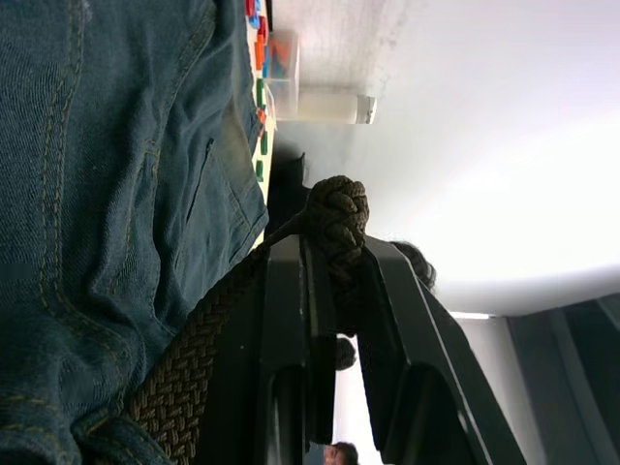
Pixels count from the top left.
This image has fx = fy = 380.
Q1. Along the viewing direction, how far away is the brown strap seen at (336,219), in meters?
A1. 0.090 m.

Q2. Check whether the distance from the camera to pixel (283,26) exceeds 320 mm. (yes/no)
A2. Yes.

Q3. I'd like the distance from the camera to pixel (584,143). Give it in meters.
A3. 0.925 m.

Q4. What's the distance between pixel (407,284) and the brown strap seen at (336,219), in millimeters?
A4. 25 mm.

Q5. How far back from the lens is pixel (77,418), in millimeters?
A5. 122 mm.

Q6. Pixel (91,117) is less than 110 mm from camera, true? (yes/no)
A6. No.

